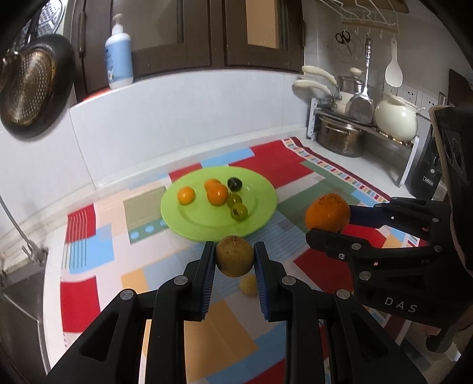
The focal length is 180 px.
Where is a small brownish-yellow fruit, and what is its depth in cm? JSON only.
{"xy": [234, 255], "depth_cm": 10.3}
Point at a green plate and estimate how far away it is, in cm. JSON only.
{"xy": [254, 224], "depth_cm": 28.4}
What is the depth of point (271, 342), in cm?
15.6
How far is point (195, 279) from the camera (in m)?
0.079
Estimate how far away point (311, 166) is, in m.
0.460
